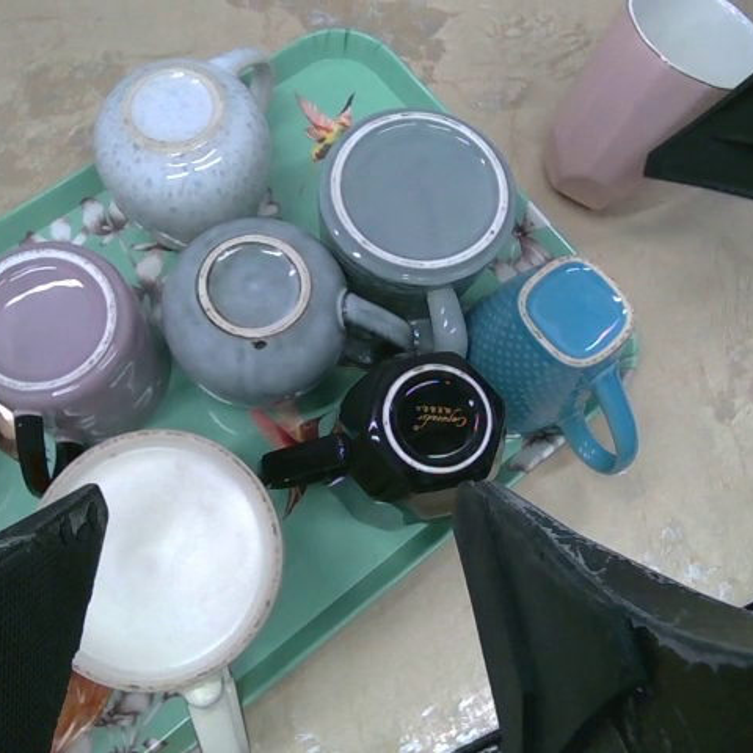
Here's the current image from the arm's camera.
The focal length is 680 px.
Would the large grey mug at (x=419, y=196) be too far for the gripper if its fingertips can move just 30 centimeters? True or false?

False.

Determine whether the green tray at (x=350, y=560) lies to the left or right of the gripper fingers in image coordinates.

right

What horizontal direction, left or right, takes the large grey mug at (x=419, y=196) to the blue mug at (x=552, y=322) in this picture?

right

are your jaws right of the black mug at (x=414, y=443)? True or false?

False.

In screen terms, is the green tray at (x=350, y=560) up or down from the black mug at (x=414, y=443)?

down

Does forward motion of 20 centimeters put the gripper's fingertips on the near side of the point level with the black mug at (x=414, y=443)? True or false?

False.

